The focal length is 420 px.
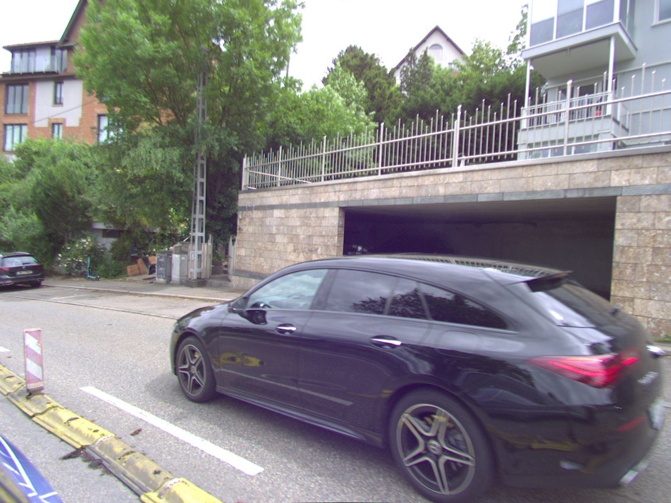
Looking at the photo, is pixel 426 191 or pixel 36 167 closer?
pixel 426 191

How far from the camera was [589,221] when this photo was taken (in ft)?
44.2

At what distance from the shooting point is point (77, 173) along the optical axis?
20.7m

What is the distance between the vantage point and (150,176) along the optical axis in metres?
15.6

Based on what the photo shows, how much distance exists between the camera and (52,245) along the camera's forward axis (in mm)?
21191

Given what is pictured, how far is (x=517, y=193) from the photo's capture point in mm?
7520

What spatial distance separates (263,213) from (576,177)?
9261 millimetres

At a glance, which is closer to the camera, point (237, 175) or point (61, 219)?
point (237, 175)

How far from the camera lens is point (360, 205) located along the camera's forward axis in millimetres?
10442

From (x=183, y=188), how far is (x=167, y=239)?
1032 cm

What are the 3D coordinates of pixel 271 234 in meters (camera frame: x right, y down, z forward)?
(-2.03, -0.53, 13.31)

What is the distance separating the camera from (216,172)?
17499 mm

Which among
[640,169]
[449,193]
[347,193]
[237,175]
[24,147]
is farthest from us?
[24,147]

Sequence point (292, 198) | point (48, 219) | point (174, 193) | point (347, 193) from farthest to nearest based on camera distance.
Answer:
point (48, 219) > point (174, 193) > point (292, 198) > point (347, 193)

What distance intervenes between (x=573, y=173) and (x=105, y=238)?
2097 centimetres

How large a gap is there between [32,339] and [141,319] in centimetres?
225

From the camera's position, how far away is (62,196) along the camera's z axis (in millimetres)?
19633

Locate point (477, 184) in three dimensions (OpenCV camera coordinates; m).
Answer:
(2.80, -1.29, 8.16)

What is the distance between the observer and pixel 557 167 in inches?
278

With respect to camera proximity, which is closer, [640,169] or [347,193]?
[640,169]

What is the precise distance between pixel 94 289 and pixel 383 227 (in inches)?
485

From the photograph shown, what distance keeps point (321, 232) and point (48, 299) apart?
9.79 meters

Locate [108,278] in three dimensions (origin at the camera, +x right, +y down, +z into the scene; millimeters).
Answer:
(-10559, 1247, 19836)
